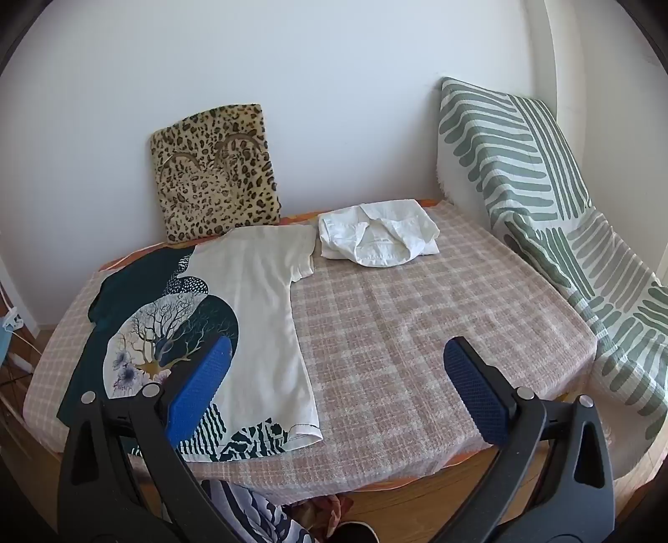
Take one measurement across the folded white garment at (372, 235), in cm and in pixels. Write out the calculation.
True size ≈ 23.6 cm
Endpoints: (320, 241), (438, 228)
Apparent size = √((438 - 320)² + (241 - 228)²) = 119 px
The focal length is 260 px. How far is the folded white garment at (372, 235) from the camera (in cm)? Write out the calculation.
Distance from the camera = focal length · true size / apparent size = 260 · 23.6 / 119 = 51.6 cm
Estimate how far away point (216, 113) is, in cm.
56.2
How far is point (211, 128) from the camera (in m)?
0.577
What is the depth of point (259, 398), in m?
0.247
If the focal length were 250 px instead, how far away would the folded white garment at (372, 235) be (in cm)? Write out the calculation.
Distance from the camera = focal length · true size / apparent size = 250 · 23.6 / 119 = 49.6 cm
